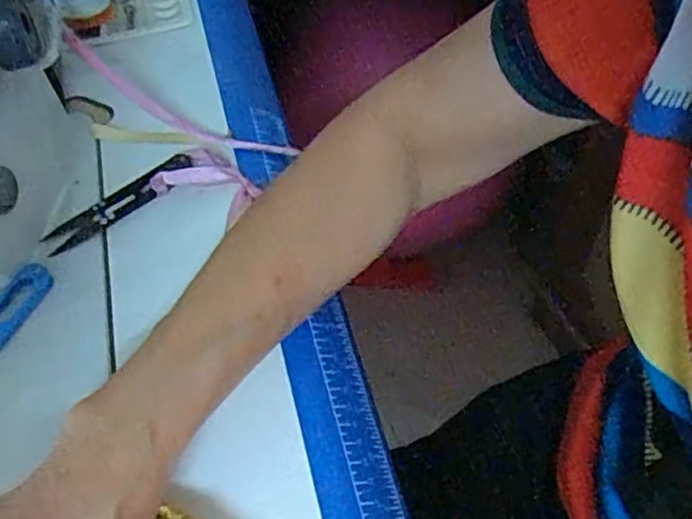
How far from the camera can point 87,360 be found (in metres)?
0.35

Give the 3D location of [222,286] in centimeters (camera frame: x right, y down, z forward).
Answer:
(-5.9, 1.3, 31.2)

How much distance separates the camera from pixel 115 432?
0.878ft

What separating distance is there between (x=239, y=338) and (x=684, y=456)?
8.62 inches

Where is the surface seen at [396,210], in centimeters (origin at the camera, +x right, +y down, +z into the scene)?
(2.6, -2.6, 34.3)

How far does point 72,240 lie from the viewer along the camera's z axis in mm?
394

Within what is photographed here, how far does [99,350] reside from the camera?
35.6cm

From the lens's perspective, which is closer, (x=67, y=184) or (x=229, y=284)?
(x=229, y=284)

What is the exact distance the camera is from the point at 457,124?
0.33 meters

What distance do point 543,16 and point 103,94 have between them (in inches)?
12.89

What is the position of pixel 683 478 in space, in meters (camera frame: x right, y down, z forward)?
(0.164, 0.106, 0.320)

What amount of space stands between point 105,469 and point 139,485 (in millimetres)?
15

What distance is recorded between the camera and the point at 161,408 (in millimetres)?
277

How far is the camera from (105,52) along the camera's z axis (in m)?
0.51

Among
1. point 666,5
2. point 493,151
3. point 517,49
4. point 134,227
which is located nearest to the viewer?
point 666,5

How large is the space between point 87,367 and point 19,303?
60 mm

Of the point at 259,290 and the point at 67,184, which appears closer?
the point at 259,290

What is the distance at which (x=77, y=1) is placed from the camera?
534 millimetres

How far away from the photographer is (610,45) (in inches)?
10.62

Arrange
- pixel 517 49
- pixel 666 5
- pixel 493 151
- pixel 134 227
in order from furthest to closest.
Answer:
1. pixel 134 227
2. pixel 493 151
3. pixel 517 49
4. pixel 666 5

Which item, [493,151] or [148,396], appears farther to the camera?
[493,151]

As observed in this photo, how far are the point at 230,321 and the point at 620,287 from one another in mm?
186

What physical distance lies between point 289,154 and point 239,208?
0.06m
